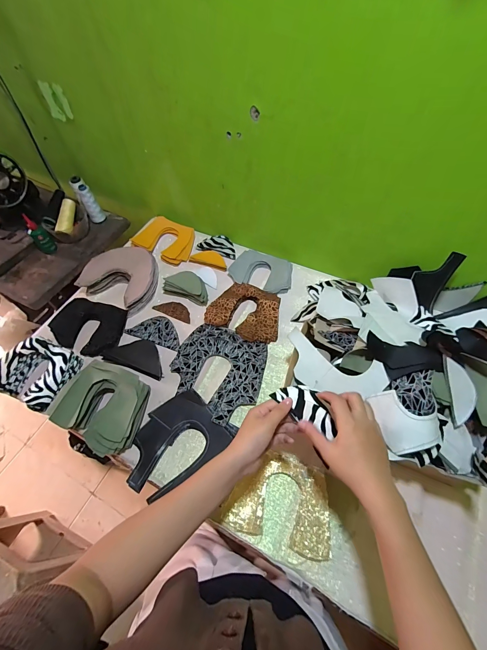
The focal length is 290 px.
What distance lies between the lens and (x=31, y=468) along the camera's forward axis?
1224 mm

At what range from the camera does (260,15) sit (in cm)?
43.8

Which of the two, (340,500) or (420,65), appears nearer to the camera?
(420,65)

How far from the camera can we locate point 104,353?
658 millimetres

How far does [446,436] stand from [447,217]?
0.372m

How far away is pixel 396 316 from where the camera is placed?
22.67 inches

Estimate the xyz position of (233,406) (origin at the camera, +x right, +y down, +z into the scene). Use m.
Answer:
(-0.020, 0.160, 0.576)

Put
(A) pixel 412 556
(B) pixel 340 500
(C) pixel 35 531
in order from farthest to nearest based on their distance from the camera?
(C) pixel 35 531 > (B) pixel 340 500 > (A) pixel 412 556

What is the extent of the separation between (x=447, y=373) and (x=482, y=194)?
0.295 meters

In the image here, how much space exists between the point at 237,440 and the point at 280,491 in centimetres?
17.8

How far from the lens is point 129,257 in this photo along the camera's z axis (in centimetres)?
74.1

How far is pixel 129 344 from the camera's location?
68.0 centimetres

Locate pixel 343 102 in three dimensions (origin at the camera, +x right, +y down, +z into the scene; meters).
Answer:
(0.162, -0.361, 0.477)

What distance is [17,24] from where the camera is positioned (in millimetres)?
630

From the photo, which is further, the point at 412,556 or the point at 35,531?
the point at 35,531

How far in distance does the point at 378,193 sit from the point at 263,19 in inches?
12.85

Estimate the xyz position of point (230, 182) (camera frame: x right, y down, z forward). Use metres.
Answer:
(-0.030, -0.337, 0.696)

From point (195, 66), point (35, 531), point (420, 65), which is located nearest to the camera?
point (420, 65)

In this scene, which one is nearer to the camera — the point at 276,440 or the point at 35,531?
the point at 276,440

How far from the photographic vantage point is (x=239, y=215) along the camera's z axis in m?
0.761

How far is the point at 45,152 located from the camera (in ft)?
2.949

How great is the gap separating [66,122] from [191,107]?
1.418ft

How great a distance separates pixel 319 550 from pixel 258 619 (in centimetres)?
20.2
